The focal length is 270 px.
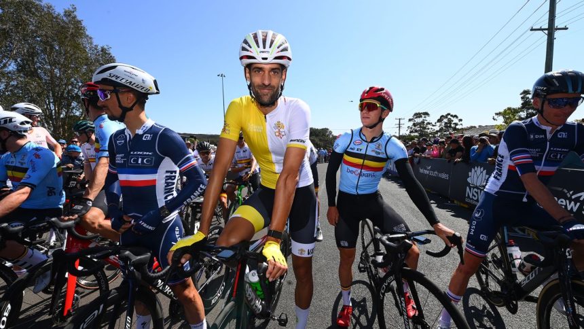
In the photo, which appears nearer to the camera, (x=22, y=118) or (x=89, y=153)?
(x=22, y=118)

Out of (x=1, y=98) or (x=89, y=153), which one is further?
(x=1, y=98)

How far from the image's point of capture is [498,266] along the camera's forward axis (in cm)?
323

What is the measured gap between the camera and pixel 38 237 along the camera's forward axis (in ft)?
16.2

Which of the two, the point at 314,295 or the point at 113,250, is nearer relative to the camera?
the point at 113,250

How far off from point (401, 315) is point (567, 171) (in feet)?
18.8

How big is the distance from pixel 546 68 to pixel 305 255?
62.6ft

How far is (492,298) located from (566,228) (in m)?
1.44

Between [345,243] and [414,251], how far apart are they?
0.73m

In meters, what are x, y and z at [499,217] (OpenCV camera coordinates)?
(2.19, 0.55, 2.86)

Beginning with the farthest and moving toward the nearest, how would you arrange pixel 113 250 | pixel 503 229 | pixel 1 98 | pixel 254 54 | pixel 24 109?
1. pixel 1 98
2. pixel 24 109
3. pixel 503 229
4. pixel 254 54
5. pixel 113 250

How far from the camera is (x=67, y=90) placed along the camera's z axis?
26766 millimetres

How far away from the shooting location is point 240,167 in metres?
7.10

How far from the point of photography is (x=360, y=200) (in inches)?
126

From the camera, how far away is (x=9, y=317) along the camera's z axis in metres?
2.53

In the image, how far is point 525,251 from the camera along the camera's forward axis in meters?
5.05

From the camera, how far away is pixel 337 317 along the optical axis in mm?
3201

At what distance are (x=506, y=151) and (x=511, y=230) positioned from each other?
4878 millimetres

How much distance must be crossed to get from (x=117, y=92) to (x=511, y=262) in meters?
4.36

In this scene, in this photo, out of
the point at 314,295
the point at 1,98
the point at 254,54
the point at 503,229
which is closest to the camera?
the point at 254,54

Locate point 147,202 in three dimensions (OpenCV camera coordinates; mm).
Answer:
(-1315, 342, 2463)

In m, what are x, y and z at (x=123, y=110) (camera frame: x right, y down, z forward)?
(-1.52, -0.49, 2.45)

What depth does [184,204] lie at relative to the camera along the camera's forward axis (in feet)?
7.57
